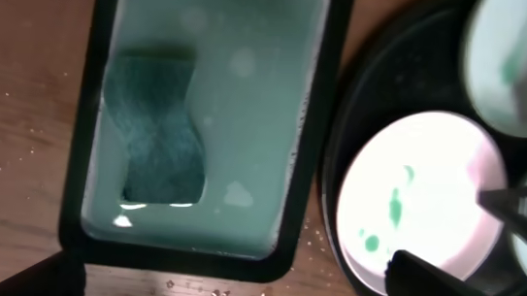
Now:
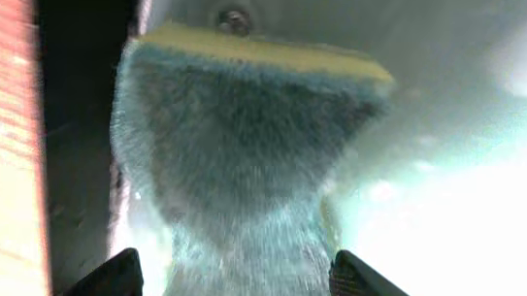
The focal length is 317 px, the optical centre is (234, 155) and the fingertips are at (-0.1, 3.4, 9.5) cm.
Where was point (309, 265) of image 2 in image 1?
[189, 144]
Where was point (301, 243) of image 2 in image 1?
[184, 134]
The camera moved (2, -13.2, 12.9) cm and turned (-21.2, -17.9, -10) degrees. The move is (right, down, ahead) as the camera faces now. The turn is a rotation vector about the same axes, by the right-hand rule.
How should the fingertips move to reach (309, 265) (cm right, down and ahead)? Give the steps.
Match in image 1: (189, 144)
Lens distortion: small
Without the rotation = (189, 144) rotated by (21.2, 17.9, 10) degrees = (304, 19)
Shift in y = 19 - 265 = -246 px
Pixels from centre = 19 - 155 = -136 px
Depth = (focal length * move down - pixels from centre * move ahead) / shift = (317 * (-13.2) - (-136) * 12.9) / (-246) = (-4184.4 - (-1754.4)) / (-246) = -2430 / (-246) = 9.9 cm
Right of the camera = (x - centre x) * depth / focal length = (309 - 234) * 9.9 / 317 = 2.3 cm
Down from the camera = (y - centre y) * depth / focal length = (265 - 155) * 9.9 / 317 = 3.4 cm
Offset = (right, down, depth) - fingertips = (2.3, 3.4, 9.9) - (-0.1, 3.4, 9.5) = (2.4, 0.0, 0.4) cm
Between the fingers? maybe
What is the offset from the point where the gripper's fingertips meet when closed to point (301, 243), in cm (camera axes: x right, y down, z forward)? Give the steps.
Match in image 1: (184, 134)
Lens distortion: small
Without the rotation = (184, 134) rotated by (21.2, 17.9, 10) degrees = (301, 6)
Shift in y = 6 - 243 = -237 px
Pixels from centre = 6 - 155 = -149 px
Depth = (focal length * move down - pixels from centre * move ahead) / shift = (317 * (-13.2) - (-149) * 12.9) / (-237) = (-4184.4 - (-1922.1)) / (-237) = -2262.3 / (-237) = 9.5 cm
Right of the camera = (x - centre x) * depth / focal length = (301 - 234) * 9.5 / 317 = 2.0 cm
Down from the camera = (y - centre y) * depth / focal length = (243 - 155) * 9.5 / 317 = 2.6 cm
Offset = (right, down, depth) - fingertips = (2.0, 2.6, 9.5) - (-0.1, 3.4, 9.5) = (2.1, -0.8, 0.0) cm
Between the fingers? maybe
